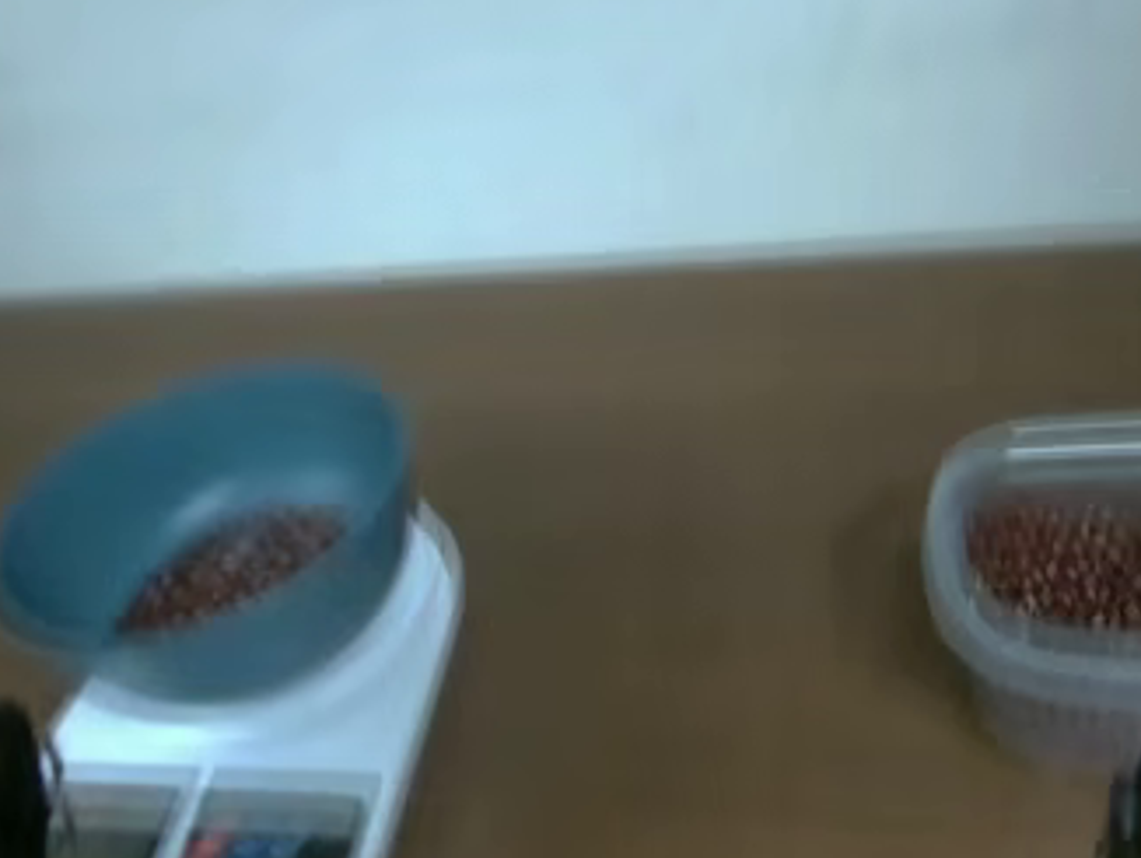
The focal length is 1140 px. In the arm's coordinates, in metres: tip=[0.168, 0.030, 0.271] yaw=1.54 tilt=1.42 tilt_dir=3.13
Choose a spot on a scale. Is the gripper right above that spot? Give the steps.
Scale: pixel (229, 800)
Where the gripper would land: below the picture
Error right in the picture ~ -0.180 m
Error up in the picture ~ 0.197 m
Picture right, in the arm's axes = (cos(yaw), sin(yaw)) = (cos(1.54), sin(1.54)) = (0.031, 1.000)
Picture up, in the arm's axes = (-sin(yaw), cos(yaw)) = (-1.000, 0.031)
Move = error right * picture right + error up * picture up = -0.180 * (0.031, 1.000) + 0.197 * (-1.000, 0.031) = (-0.203, -0.174) m
Target = tip + move = (0.168, 0.030) + (-0.203, -0.174) = (-0.035, -0.144) m
Distance to move = sqrt((-0.203)**2 + (-0.174)**2) = 0.267 m
Lined up (within 0.02 m)? 0.267 >= 0.02, so no
